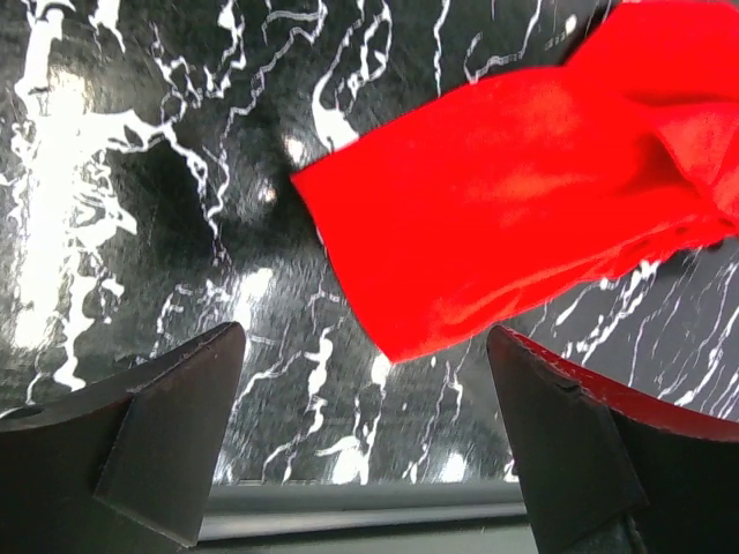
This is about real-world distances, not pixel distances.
Between the spot at (319, 503) and the spot at (500, 83), what's the distance? No need to be exact. Tell me briefly. Somewhere around 236 mm.
Nearer to camera: the spot at (111, 81), or the spot at (351, 162)? Tell me briefly. The spot at (111, 81) is nearer the lens.
Could you work out the distance between the spot at (80, 270) and the spot at (321, 95)? No need to be exact. Tell me briefly. Somewhere around 112 mm.
